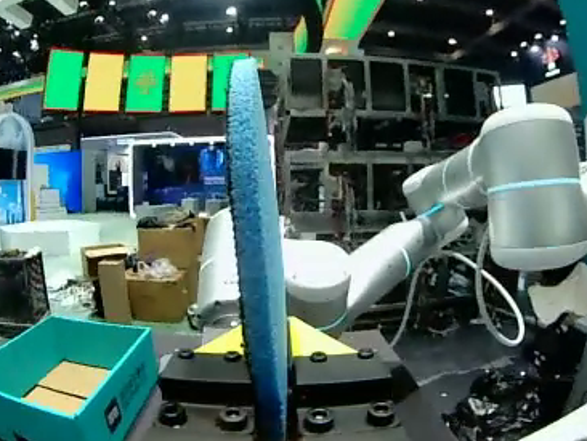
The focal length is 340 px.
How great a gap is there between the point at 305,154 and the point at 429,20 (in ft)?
20.233

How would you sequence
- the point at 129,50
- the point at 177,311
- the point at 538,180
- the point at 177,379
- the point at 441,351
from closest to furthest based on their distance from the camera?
1. the point at 177,379
2. the point at 538,180
3. the point at 441,351
4. the point at 177,311
5. the point at 129,50

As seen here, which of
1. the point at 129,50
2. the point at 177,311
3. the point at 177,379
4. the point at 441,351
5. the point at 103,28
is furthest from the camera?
the point at 129,50

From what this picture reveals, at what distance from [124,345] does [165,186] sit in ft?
21.383

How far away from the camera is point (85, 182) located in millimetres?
6506

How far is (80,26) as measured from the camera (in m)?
5.468

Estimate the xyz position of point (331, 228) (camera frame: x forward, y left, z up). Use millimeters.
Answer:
(2429, -269, -58)

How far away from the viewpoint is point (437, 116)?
227.2 centimetres

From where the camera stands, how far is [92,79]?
244.44 inches

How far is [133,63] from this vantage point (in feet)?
21.592

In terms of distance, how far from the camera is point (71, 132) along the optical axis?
6360 millimetres

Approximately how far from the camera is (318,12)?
5365mm

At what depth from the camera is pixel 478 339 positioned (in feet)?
7.186

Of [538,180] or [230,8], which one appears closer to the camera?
[538,180]

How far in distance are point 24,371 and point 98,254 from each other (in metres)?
3.289

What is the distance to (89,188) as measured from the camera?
21.497ft

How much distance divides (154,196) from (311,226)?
5.318 meters

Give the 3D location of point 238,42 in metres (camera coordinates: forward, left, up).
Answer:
(6.799, 1.245, 3.968)

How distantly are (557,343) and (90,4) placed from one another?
845.7 cm

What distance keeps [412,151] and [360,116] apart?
468 mm

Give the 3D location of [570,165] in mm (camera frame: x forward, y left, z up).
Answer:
(265, -290, 51)

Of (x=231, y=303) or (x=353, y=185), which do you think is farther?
(x=353, y=185)

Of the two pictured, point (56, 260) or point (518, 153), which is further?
point (56, 260)
